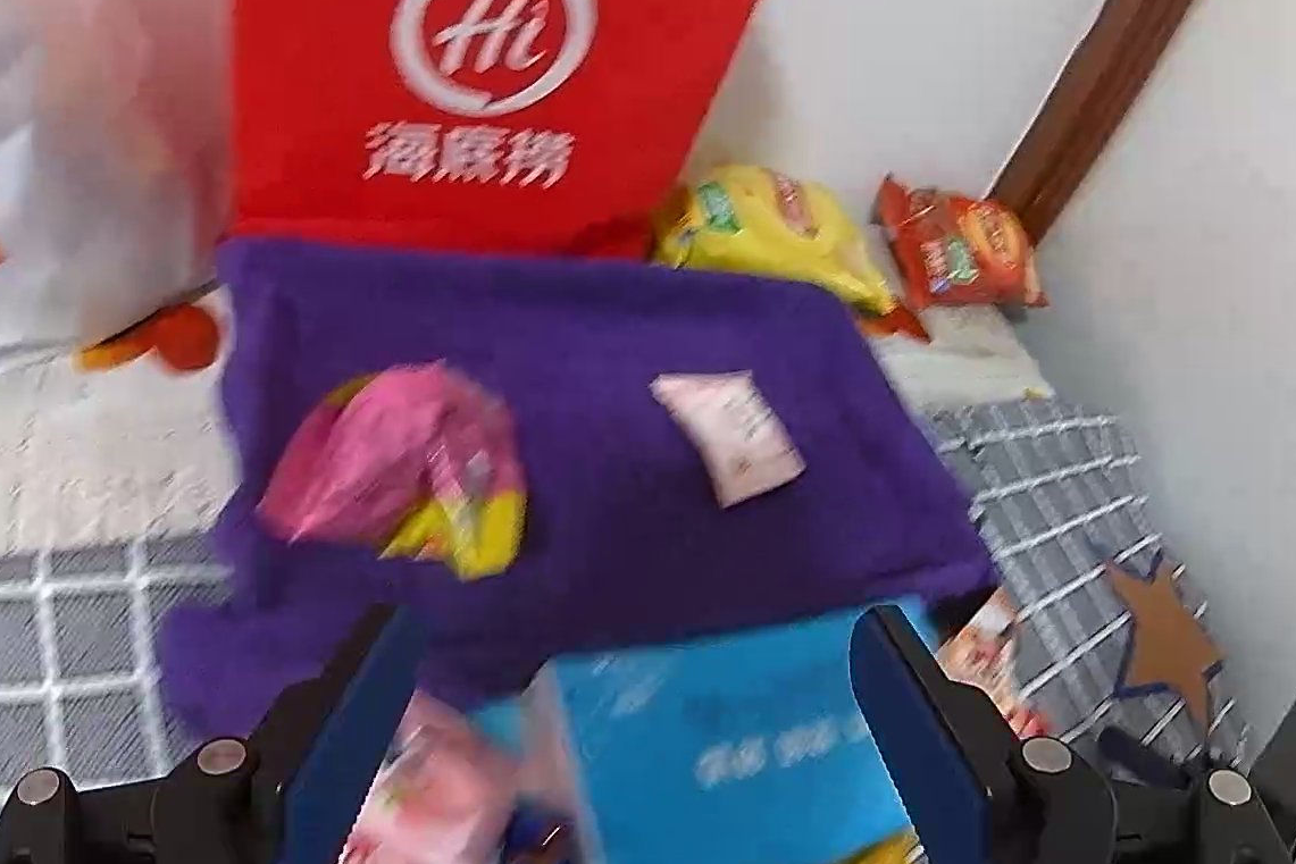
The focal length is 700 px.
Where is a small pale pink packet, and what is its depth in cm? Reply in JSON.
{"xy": [730, 438], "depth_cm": 34.0}
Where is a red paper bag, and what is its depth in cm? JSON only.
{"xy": [501, 30], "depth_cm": 25.8}
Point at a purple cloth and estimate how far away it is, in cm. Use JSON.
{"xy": [580, 416], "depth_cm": 33.9}
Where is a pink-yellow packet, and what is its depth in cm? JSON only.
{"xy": [410, 472], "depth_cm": 23.1}
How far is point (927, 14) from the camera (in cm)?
44.8
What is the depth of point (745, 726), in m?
0.206
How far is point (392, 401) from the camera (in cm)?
23.2
